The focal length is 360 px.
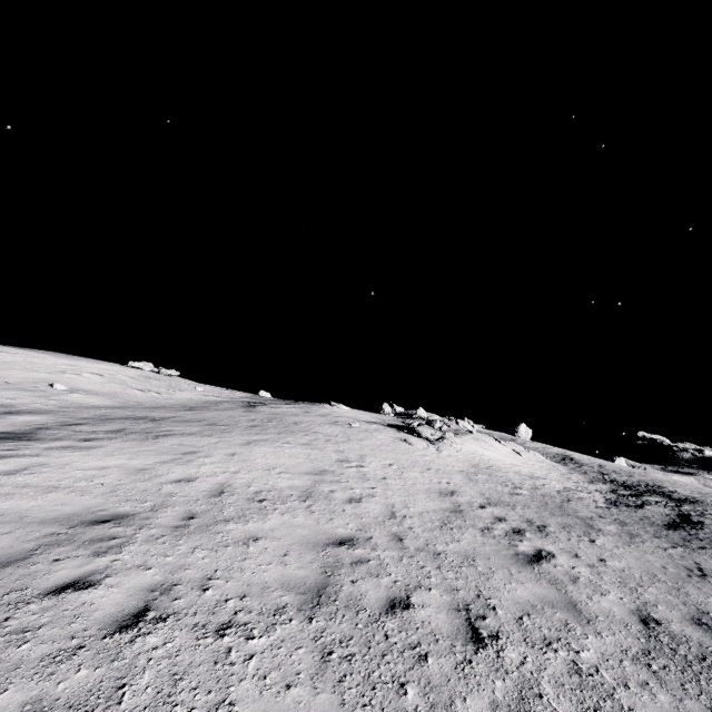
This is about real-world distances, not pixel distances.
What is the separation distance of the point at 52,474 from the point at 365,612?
288 inches

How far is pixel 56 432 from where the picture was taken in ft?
35.2

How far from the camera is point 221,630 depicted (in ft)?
13.2

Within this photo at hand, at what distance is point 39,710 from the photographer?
286 cm

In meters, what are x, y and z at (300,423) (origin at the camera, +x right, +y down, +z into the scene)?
(-2.58, 3.15, 16.66)

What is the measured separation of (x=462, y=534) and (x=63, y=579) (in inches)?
284

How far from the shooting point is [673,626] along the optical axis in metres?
5.54

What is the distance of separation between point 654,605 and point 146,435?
13.3 metres

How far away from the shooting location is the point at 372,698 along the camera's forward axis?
343 centimetres

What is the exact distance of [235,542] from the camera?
238 inches

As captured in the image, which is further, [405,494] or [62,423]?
[62,423]

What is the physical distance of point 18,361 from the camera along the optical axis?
1827cm

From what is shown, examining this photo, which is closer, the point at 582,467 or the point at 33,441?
the point at 33,441

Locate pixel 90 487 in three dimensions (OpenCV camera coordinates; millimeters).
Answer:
(-5468, 2717, 7336)

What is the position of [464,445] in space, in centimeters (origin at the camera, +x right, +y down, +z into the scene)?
(562, 464, 1844)

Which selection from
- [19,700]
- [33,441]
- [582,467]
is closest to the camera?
[19,700]

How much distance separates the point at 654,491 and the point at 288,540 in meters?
23.0

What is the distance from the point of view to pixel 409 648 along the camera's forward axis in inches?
165

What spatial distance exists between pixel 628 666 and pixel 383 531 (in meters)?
4.23

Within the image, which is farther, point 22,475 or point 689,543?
point 689,543

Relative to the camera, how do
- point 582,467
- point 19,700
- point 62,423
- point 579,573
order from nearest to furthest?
point 19,700
point 579,573
point 62,423
point 582,467

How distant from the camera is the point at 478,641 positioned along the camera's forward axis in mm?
4488

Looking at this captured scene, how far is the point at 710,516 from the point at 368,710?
1809 cm
